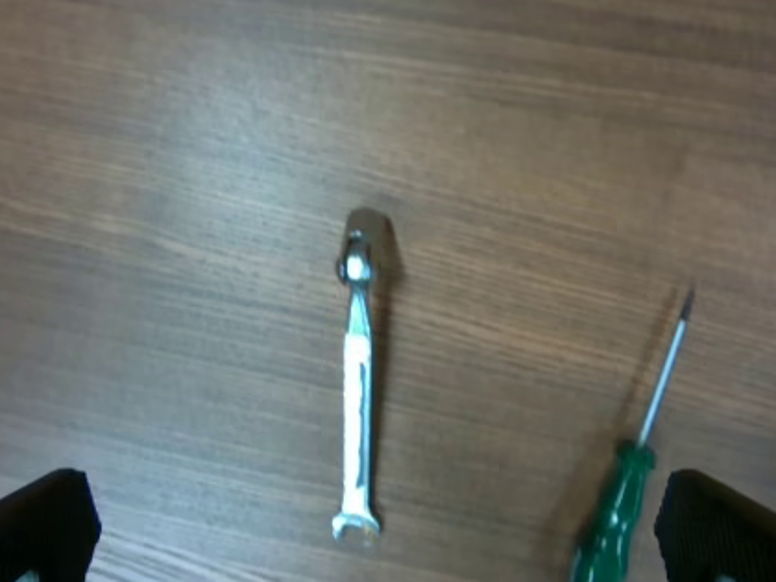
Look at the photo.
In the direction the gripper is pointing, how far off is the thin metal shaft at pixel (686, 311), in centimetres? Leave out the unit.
14
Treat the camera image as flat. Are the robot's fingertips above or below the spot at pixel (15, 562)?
above
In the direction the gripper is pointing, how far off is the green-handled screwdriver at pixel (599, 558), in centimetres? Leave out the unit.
9
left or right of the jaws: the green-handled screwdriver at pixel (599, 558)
right
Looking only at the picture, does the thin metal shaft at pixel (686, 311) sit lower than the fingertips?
no
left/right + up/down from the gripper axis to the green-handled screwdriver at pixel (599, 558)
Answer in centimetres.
9 to the right, then 12 down
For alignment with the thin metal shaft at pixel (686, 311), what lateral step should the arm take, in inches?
5 to the right
